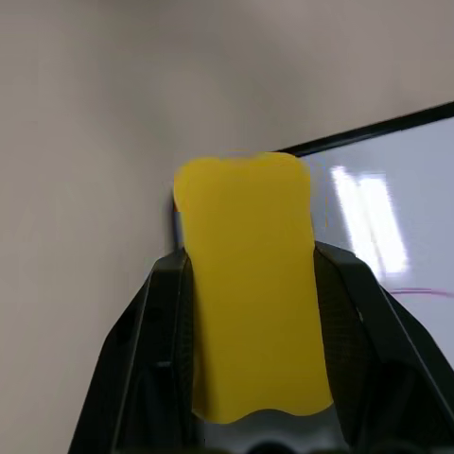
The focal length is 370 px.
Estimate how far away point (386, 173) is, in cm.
11.2
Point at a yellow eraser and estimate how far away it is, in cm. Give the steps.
Pixel: (243, 208)
Opposite edges: (239, 158), (263, 409)
Size in the image = √((263 − 239)² + (409 − 158)²) = 252 px
True size ≈ 6.2 cm
Distance = focal length × true size / size in the image = 370 × 6.2 / 252 = 9.1 cm
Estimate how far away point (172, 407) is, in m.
0.064
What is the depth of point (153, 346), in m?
0.064
